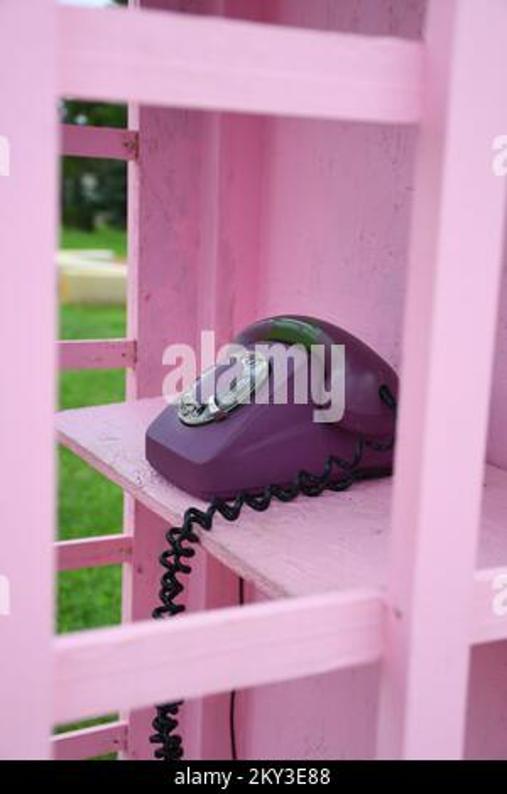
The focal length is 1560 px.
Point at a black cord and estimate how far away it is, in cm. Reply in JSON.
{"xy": [232, 514], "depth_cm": 149.4}
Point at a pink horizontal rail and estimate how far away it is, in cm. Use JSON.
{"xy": [237, 66], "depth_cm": 103.5}
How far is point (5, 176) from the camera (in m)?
1.00
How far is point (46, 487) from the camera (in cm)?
102.8
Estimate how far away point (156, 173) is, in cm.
208.2
